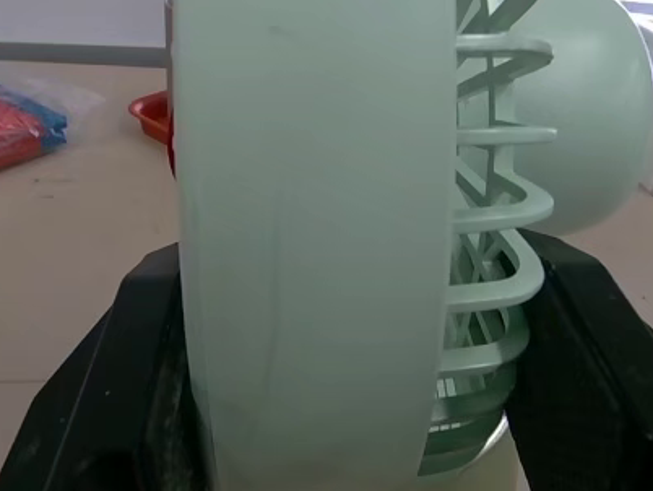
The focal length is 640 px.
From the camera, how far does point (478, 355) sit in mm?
72

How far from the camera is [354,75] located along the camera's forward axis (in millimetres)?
58

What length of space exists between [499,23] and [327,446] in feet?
0.174

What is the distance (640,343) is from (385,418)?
27mm

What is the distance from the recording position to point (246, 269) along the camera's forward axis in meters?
0.059

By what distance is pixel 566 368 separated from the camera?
6.9 cm

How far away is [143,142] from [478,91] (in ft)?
1.269

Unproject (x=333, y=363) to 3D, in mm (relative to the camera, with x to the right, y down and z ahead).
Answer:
(1, 11, 61)

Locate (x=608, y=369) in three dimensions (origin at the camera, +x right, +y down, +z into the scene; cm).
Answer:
(2.8, 1.2, 6.4)

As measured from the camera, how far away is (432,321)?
0.201ft

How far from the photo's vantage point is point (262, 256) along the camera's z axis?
0.192 ft

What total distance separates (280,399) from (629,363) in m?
0.035

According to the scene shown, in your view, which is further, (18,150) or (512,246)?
(18,150)

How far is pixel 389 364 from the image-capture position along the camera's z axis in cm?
6.2

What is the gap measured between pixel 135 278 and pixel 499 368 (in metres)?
0.045

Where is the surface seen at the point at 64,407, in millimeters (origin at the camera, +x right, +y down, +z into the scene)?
(-25, 15, 61)

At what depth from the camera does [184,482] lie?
0.065 metres

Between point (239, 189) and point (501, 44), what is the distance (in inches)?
1.35

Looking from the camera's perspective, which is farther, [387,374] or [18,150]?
[18,150]

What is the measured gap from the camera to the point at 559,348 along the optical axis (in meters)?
0.071

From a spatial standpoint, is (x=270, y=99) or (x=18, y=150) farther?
(x=18, y=150)
